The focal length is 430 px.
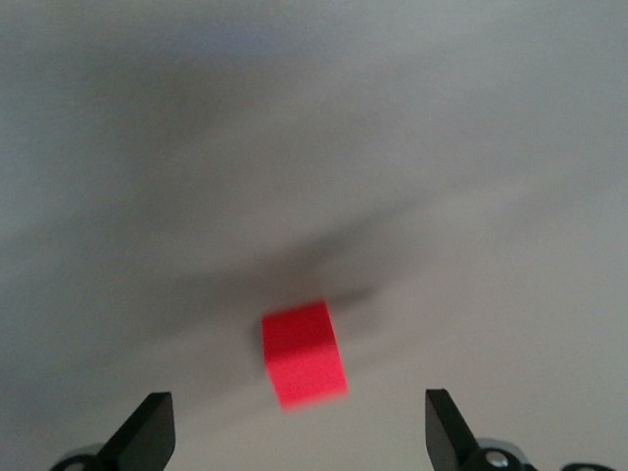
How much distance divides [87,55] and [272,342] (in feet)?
0.470

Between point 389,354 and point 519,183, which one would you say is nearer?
point 519,183

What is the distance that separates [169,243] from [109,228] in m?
0.025

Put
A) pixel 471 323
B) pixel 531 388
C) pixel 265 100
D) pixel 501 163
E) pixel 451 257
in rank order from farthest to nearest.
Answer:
1. pixel 531 388
2. pixel 471 323
3. pixel 451 257
4. pixel 501 163
5. pixel 265 100

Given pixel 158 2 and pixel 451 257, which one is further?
pixel 451 257

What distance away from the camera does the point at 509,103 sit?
0.183 meters

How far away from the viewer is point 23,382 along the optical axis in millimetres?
225

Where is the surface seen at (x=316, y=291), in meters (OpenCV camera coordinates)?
(0.001, 0.029, 0.222)

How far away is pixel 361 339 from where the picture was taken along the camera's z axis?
244mm

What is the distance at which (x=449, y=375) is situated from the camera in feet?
0.896

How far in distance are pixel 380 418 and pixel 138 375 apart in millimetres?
157

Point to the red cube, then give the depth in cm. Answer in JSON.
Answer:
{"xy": [300, 353], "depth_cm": 20.3}

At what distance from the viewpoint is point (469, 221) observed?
0.698 ft

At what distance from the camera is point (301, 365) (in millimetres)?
204

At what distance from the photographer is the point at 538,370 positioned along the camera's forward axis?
0.284 metres

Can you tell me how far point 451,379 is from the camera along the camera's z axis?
27.6 centimetres

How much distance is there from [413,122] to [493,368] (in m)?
0.183

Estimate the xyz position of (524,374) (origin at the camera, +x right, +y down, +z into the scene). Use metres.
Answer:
(0.144, 0.095, 0.284)
